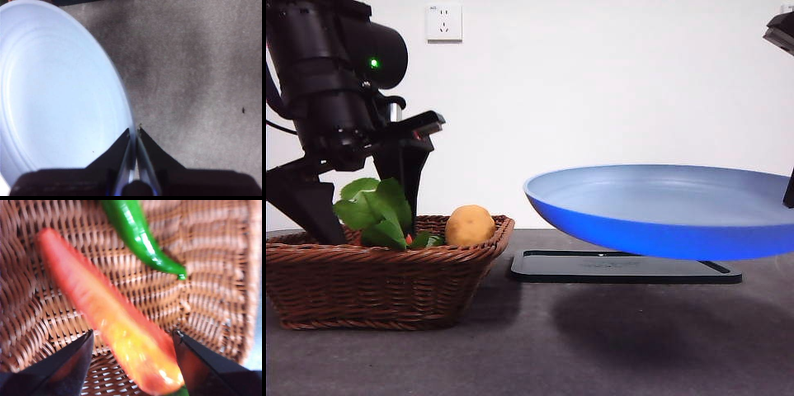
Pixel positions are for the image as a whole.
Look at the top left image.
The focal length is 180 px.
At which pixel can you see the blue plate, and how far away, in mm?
(57, 90), 174 mm

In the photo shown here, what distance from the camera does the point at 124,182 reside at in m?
0.10

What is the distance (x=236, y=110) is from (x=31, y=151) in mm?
222

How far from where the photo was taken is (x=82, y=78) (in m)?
0.16

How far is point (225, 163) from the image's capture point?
0.642 feet

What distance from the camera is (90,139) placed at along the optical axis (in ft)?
0.56

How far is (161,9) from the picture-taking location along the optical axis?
0.741 ft

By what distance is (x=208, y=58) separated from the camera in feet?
0.66

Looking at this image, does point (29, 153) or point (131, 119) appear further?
point (29, 153)

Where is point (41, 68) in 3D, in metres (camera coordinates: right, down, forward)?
(-0.088, -0.027, 0.176)

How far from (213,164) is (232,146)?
1.10 inches

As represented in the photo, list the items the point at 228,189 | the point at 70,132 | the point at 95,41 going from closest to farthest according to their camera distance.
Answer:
the point at 228,189
the point at 95,41
the point at 70,132

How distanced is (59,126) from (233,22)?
20.6 centimetres

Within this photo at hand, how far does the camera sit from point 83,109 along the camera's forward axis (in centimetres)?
16.8

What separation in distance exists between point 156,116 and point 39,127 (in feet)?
0.43

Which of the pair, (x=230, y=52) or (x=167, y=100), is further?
(x=167, y=100)

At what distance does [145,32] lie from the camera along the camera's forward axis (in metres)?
0.23

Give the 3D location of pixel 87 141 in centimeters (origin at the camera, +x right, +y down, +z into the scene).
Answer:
(-4.3, 4.1, 17.1)
